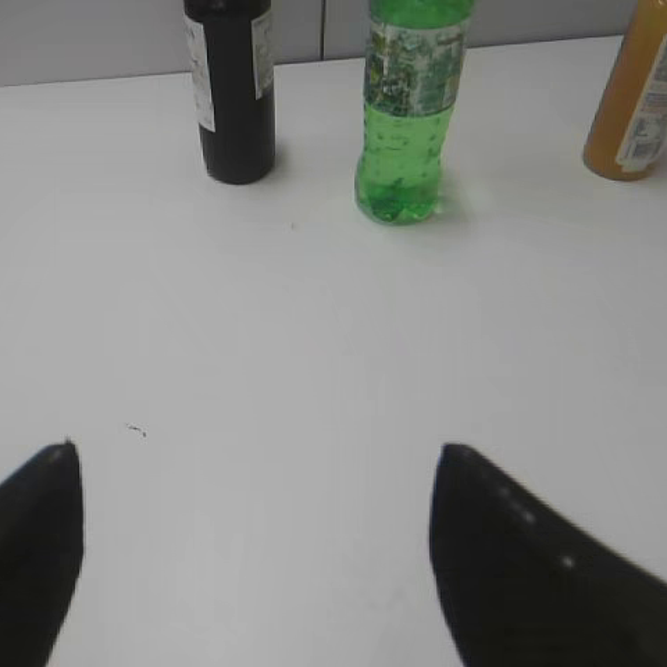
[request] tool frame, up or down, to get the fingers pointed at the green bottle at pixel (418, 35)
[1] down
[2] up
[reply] 2
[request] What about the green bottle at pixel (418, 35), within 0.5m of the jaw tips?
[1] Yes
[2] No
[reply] 1
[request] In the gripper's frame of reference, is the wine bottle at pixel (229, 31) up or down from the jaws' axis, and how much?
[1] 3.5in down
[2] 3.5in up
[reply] 2
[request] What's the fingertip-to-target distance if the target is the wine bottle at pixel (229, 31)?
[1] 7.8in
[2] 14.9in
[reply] 2
